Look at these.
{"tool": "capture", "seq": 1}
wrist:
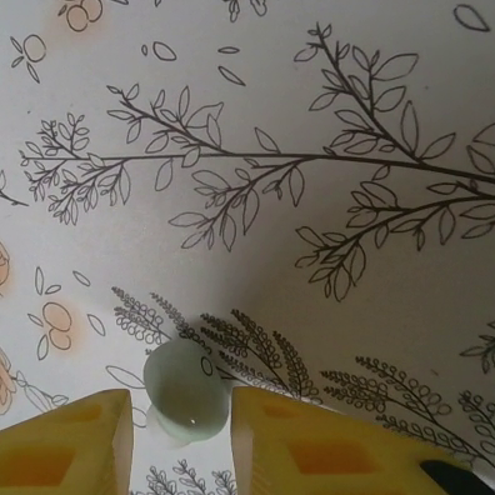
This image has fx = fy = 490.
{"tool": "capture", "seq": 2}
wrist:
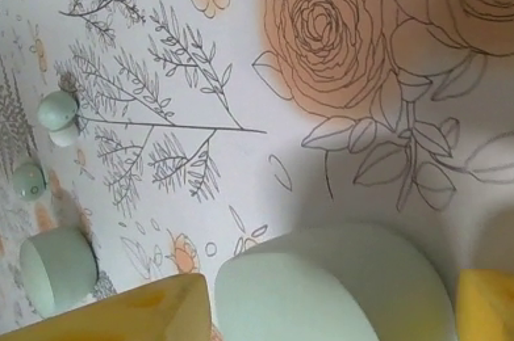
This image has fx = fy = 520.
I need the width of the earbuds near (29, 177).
0.9 in
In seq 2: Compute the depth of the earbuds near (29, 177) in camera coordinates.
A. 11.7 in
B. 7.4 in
A
